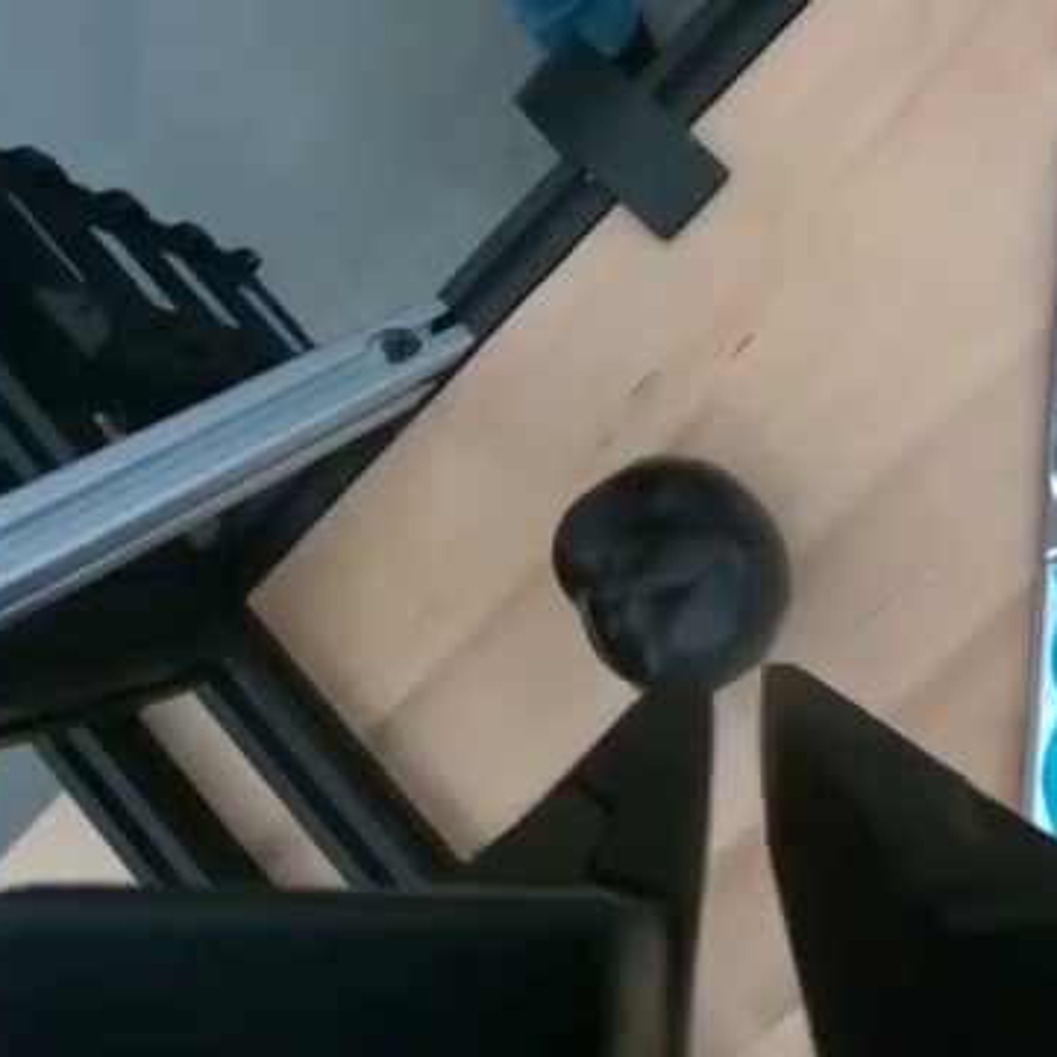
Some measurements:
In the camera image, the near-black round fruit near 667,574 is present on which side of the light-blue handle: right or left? Left.
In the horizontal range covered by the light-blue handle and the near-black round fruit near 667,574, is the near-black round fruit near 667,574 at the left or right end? Left.
